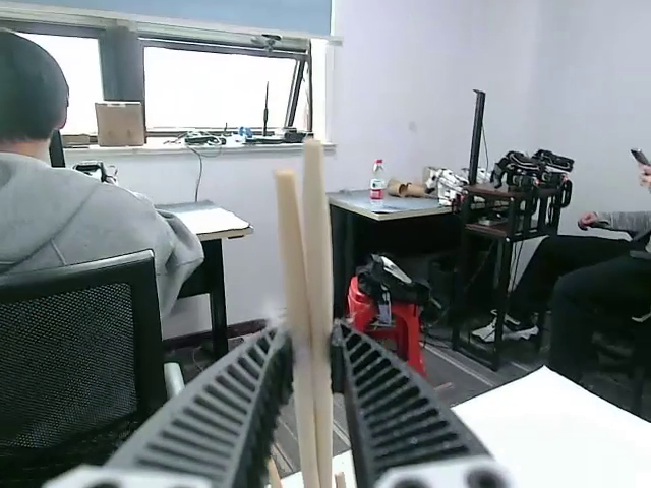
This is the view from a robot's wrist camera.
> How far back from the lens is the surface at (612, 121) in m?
2.09 meters
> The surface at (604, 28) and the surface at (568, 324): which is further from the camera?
The surface at (604, 28)
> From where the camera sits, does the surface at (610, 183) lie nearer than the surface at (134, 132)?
No
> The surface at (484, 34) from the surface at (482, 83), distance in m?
0.24 meters
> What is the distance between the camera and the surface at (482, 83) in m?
2.40 meters
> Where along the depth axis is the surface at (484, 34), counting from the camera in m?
2.33 meters
